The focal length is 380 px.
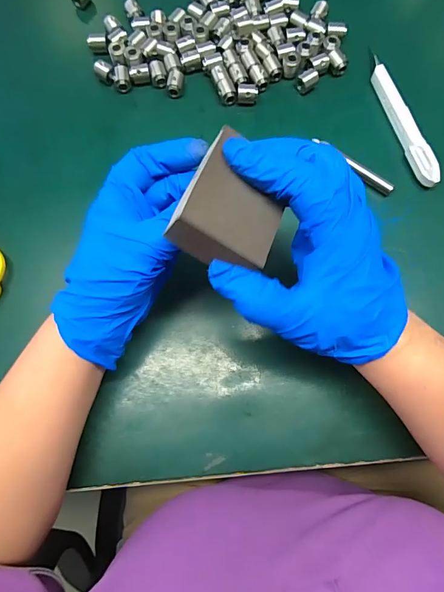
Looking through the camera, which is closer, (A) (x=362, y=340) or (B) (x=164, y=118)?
(A) (x=362, y=340)

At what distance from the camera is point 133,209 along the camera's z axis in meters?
0.24

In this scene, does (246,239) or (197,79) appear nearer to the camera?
(246,239)

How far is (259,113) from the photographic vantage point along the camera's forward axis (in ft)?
1.16

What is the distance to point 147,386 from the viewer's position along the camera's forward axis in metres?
0.29

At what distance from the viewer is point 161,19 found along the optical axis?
1.205 ft

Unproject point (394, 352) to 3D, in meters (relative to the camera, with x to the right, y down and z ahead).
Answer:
(0.103, 0.034, 0.226)

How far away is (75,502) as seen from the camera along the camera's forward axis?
636 mm

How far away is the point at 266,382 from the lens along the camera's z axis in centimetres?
29.2

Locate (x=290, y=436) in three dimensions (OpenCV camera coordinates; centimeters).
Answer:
(5.1, 10.7, 28.2)

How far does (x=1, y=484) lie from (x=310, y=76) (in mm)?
402

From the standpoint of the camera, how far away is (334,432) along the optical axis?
28.3 centimetres

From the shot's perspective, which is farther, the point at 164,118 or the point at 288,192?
the point at 164,118

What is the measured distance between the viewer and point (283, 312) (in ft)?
0.65

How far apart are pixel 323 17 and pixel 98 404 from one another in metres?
0.41

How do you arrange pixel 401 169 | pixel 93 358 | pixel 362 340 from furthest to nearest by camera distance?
1. pixel 401 169
2. pixel 93 358
3. pixel 362 340

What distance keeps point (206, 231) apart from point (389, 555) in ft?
0.66

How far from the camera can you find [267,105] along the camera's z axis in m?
0.35

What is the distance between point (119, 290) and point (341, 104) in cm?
28.2

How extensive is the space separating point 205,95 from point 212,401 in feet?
0.92

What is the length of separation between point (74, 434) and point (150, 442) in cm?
5.7

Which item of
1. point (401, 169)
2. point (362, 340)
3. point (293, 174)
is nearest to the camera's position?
point (293, 174)

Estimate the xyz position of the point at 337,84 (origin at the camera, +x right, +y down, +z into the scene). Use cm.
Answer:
(10.9, -20.0, 36.5)
